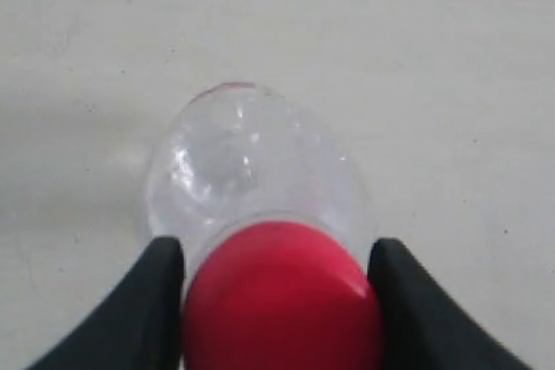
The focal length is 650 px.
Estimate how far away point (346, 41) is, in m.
0.381
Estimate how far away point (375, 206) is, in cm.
33.2
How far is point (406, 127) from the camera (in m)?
0.356
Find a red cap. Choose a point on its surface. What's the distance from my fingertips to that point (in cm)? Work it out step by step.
Where the fingertips would meet: at (279, 286), depth ≈ 12.0 cm
Red cap: at (282, 321), depth ≈ 9.2 cm
Ahead = object depth − fingertip depth = 9.2 − 12.0 = -2.8 cm
Right of the fingertips ≈ 0.1 cm
Down from the fingertips ≈ -0.3 cm
Distance = √(ahead² + right² + down²) = √((-2.8)² + 0.1² + (-0.3)²) = 2.8 cm
